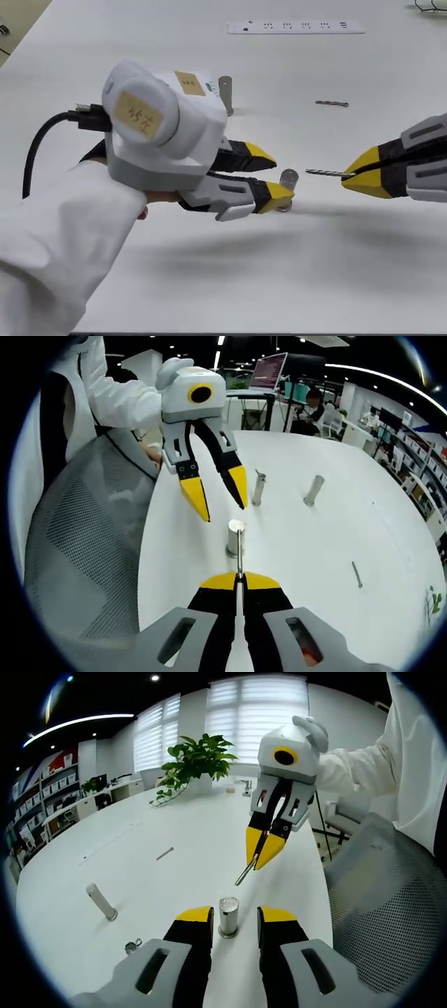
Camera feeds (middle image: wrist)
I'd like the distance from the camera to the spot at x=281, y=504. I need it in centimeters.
About 27.9cm.

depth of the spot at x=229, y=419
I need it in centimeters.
181.6cm from the camera.

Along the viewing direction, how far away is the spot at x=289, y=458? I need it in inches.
16.4in.

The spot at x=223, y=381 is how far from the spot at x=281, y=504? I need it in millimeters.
approx 231mm

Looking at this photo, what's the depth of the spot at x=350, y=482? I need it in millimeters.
That's 361mm.

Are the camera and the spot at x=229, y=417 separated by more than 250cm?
no

